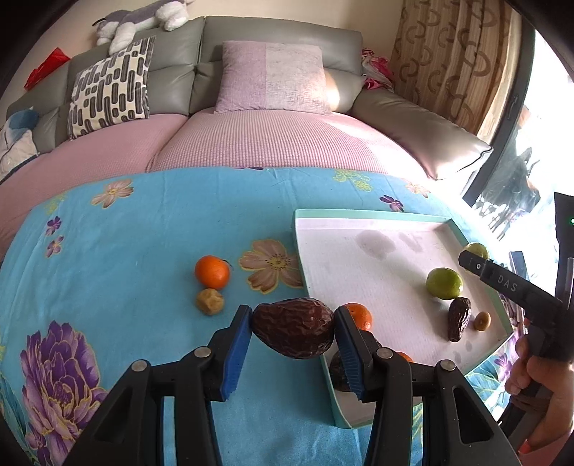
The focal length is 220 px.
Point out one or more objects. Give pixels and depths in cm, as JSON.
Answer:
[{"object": "small tan fruit", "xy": [210, 302], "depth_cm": 18.1}, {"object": "wrinkled brown date", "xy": [292, 328], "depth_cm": 10.2}, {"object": "tray", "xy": [359, 215], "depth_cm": 27.7}, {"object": "blue floral cloth", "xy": [144, 233], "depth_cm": 23.6}]

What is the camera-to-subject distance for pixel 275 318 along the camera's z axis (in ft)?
0.35

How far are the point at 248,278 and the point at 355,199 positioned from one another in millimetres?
220

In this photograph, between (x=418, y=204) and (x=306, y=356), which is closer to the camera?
(x=306, y=356)

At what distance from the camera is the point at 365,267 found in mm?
250

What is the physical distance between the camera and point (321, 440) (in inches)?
5.08

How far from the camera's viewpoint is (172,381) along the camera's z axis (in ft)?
0.20

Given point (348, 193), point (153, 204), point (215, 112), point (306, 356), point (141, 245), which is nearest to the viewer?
point (306, 356)

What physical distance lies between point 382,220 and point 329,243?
3.66 inches

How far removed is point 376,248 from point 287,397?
20.7 cm

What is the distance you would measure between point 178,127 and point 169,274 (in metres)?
0.67

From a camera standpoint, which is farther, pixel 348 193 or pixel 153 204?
pixel 348 193

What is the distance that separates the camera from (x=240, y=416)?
0.14 m

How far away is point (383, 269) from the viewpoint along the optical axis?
25.1 cm

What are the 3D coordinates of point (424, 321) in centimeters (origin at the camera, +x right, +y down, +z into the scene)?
(15.4, 7.9, 21.1)

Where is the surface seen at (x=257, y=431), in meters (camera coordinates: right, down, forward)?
(-0.026, 0.140, 0.129)

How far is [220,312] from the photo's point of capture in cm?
19.4

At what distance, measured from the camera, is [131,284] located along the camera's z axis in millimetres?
191
